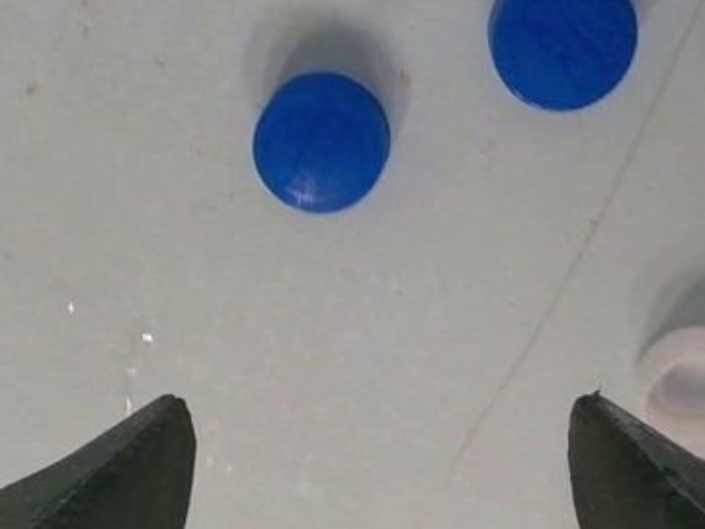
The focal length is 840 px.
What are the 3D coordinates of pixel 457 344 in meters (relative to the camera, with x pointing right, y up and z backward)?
(0.028, -0.021, -0.218)

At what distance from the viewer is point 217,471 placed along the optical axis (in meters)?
0.246

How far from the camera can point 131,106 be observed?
20.1 cm

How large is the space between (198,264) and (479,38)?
0.293 feet

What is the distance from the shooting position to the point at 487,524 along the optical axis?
242mm

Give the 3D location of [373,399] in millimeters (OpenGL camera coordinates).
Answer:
(6, -37, -228)

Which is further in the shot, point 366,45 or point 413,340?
point 413,340

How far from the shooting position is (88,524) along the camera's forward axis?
97 mm

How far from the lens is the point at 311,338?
0.729ft

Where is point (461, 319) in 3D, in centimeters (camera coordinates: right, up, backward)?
(2.8, -1.4, -21.4)

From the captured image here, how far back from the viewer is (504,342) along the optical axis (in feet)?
0.708

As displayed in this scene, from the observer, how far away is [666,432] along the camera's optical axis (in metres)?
0.207

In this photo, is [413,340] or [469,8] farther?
[413,340]

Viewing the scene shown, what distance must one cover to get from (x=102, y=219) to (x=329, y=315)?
62 millimetres

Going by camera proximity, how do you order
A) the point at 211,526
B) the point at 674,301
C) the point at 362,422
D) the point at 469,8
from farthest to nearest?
the point at 211,526
the point at 362,422
the point at 674,301
the point at 469,8

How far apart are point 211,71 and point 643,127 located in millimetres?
98

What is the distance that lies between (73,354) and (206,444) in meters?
0.045

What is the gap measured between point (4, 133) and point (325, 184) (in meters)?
0.081

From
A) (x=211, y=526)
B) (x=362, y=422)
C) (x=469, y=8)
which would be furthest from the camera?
(x=211, y=526)

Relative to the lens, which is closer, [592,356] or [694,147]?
[694,147]

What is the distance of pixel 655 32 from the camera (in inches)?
7.06

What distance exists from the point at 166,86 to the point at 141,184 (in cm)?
2.6

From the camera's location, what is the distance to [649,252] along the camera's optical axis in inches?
7.89
